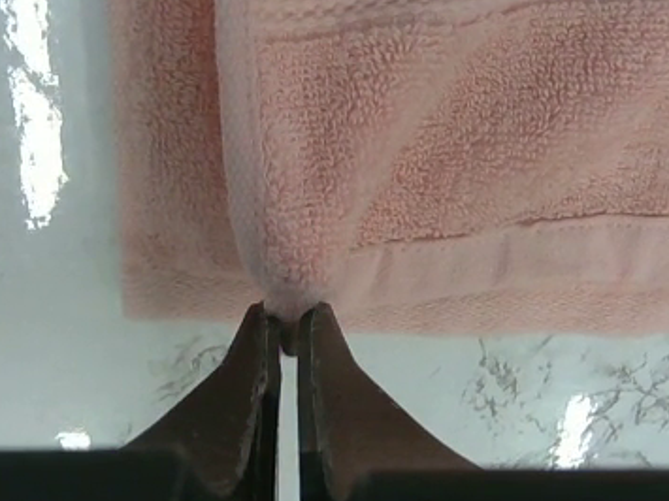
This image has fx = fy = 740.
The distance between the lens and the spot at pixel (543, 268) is 171 millimetres.
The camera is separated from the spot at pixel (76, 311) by 161 millimetres.
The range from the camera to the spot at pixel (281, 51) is 133 millimetres.
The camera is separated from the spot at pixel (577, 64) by 148 millimetres.
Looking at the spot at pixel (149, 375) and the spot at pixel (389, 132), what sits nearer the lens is the spot at pixel (389, 132).
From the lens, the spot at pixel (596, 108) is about 152 millimetres away.
